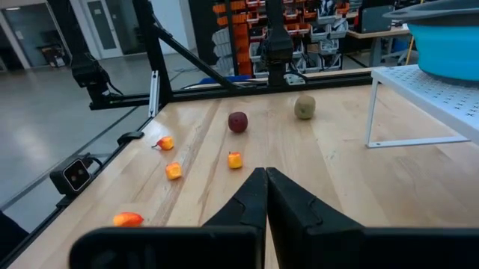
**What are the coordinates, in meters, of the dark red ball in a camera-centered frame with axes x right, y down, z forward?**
[-0.009, -0.035, 0.523]

